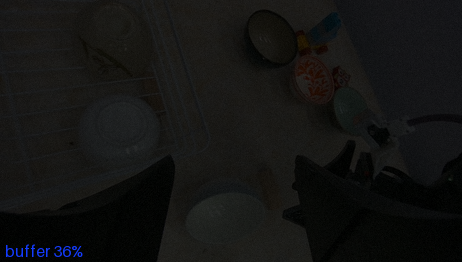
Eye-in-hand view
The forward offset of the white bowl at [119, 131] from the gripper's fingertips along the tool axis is 11.2 centimeters.
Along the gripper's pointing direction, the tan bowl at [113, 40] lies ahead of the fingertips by 21.4 centimeters.
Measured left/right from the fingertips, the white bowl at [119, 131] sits 15.0 centimeters to the left.
